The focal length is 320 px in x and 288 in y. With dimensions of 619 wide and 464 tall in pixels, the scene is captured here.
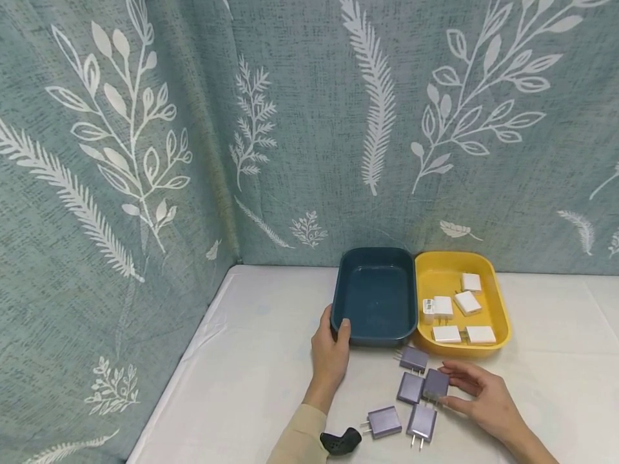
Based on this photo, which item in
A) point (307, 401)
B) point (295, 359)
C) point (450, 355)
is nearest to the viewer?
point (307, 401)

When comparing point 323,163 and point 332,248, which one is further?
point 332,248

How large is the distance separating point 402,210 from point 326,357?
0.33 m

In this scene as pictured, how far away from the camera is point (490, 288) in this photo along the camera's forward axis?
632 millimetres

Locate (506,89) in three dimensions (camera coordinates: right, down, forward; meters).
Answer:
(0.258, -0.208, 0.392)

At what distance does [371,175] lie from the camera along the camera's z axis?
0.53 m

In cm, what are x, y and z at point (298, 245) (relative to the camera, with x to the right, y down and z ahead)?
(-2.4, 3.3, 71.2)

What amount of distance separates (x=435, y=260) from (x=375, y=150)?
1.100 ft

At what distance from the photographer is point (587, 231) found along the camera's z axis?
542mm

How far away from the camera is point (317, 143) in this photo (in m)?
0.49

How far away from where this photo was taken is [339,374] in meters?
0.54

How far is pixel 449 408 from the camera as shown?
0.49 meters

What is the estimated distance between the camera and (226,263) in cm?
80.1

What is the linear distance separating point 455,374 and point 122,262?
1.816 ft

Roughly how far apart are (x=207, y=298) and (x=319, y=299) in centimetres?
24.1

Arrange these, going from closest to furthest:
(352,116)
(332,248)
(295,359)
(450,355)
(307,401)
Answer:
(352,116) → (307,401) → (450,355) → (295,359) → (332,248)

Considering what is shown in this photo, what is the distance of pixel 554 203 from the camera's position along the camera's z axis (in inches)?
19.77

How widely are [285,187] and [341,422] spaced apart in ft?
1.46

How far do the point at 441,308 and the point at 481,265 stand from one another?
14.6 centimetres

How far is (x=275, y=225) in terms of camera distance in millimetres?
654

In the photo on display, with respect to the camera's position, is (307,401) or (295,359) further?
(295,359)

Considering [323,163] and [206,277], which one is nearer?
[323,163]

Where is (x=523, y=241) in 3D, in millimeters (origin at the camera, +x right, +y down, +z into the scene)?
(423, 22, 591)
